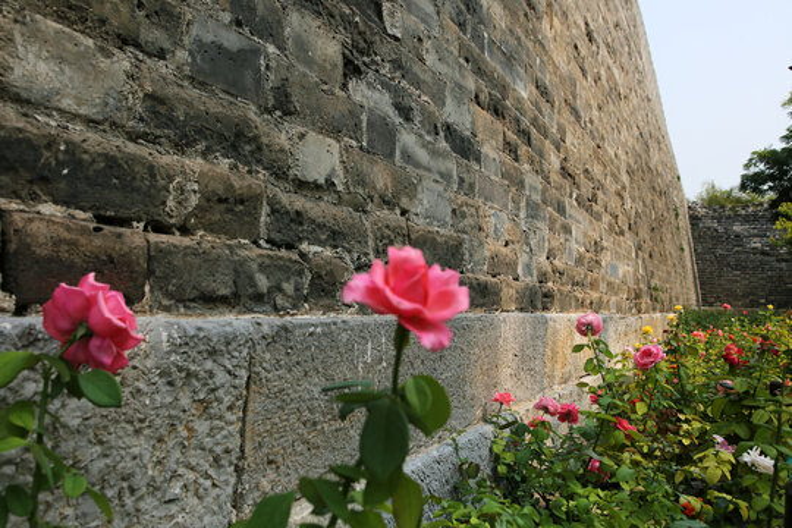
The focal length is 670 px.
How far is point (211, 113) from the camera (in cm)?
101.0
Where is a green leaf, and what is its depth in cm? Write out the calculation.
Pixel: (385, 437)
Opposite edges: (380, 478), (387, 399)
Span in pixels = √((387 - 380)² + (478 - 399)²) = 79 px
Actual span ≈ 7.1 cm
Distance = focal length · actual span / span in pixels = 670 · 7.1 / 79 = 60.2 cm
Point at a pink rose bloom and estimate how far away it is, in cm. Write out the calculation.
Pixel: (411, 294)
Opposite edges: (357, 273), (462, 311)
Span in pixels = √((462 - 357)² + (311 - 273)²) = 112 px
Actual span ≈ 10.0 cm
Distance = focal length · actual span / span in pixels = 670 · 10.0 / 112 = 59.8 cm
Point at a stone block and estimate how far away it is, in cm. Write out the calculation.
Pixel: (222, 276)
Opposite edges: (148, 269), (305, 285)
Span in pixels = √((305 - 148)² + (285 - 269)²) = 158 px
Actual span ≈ 23.5 cm
Distance = focal length · actual span / span in pixels = 670 · 23.5 / 158 = 99.7 cm
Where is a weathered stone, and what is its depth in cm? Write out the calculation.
Pixel: (314, 225)
Opposite edges: (270, 213), (367, 238)
Span in pixels = √((367 - 270)² + (238 - 213)²) = 100 px
Actual span ≈ 17.5 cm
Distance = focal length · actual span / span in pixels = 670 · 17.5 / 100 = 117.2 cm
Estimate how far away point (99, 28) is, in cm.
87.5
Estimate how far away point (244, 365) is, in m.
0.972
